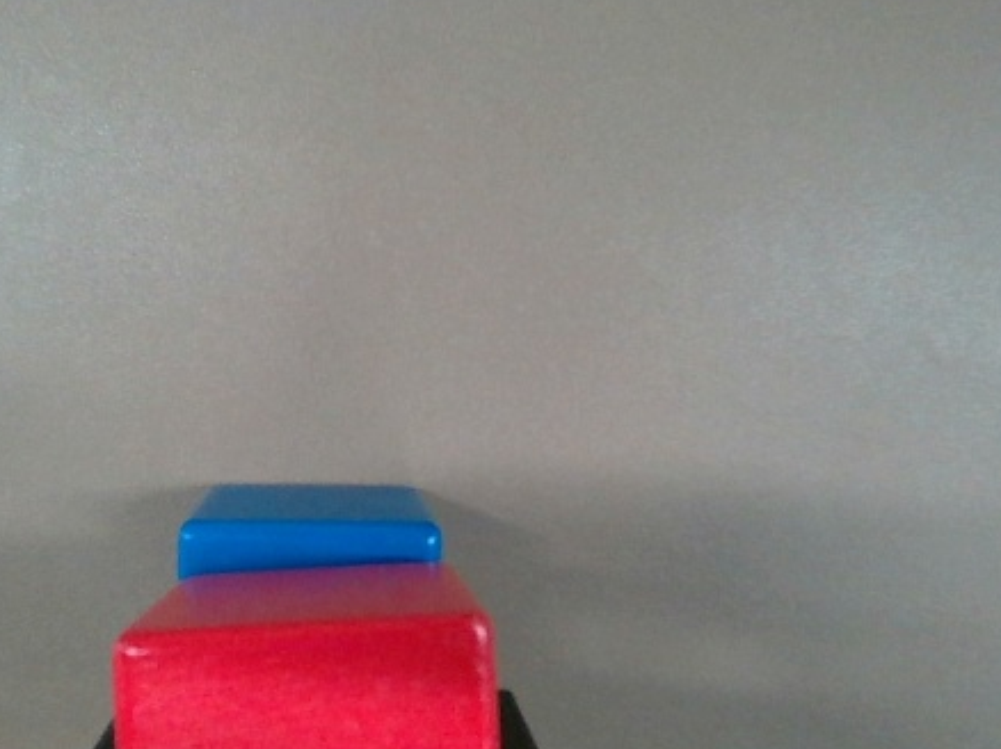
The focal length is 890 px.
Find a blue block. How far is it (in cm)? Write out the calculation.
Position in the image: (245, 528)
Edges: (178, 533), (431, 516)
Size in pixels = √((431 - 178)² + (533 - 516)²) = 254 px
True size ≈ 5.0 cm
Distance from the camera = focal length · true size / size in pixels = 890 · 5.0 / 254 = 17.5 cm
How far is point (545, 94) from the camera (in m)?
0.210
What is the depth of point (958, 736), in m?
0.228
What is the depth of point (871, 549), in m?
0.223
